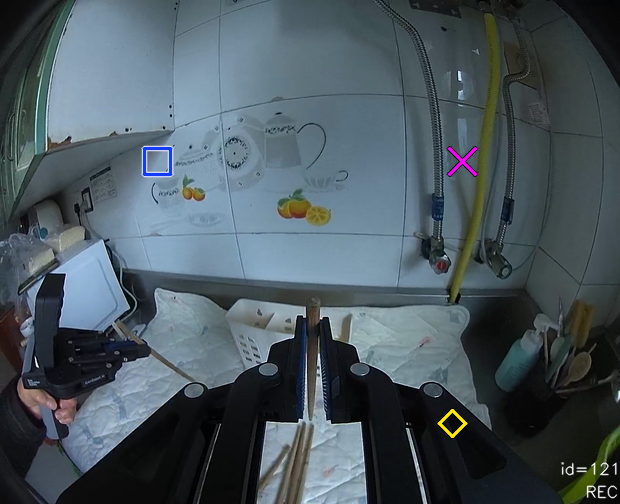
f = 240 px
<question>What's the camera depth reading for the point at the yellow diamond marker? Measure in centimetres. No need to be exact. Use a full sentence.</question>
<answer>The camera sees the point at the yellow diamond marker at a depth of 5 centimeters.</answer>
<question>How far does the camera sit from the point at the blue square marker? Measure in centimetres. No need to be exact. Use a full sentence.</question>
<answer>The point at the blue square marker lies at roughly 43 centimeters from the camera.</answer>
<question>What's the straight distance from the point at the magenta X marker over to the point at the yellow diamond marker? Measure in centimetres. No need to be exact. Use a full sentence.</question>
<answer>The distance from the point at the magenta X marker to the point at the yellow diamond marker is 41 centimeters.</answer>
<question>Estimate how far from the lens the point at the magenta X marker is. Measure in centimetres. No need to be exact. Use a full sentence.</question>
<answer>From the viewpoint of this photo, the point at the magenta X marker is 32 centimeters away.</answer>
